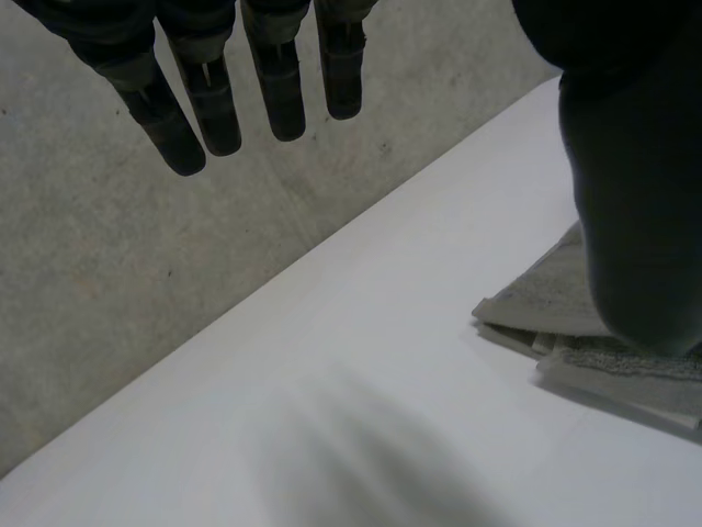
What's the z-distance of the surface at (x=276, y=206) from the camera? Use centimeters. about 69 cm
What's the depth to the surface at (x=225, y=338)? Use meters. about 0.58 m
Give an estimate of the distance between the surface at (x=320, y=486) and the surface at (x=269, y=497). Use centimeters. about 4 cm
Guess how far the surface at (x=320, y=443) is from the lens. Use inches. about 12 in
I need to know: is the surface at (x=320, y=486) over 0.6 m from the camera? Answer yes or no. no
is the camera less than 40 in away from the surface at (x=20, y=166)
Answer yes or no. yes
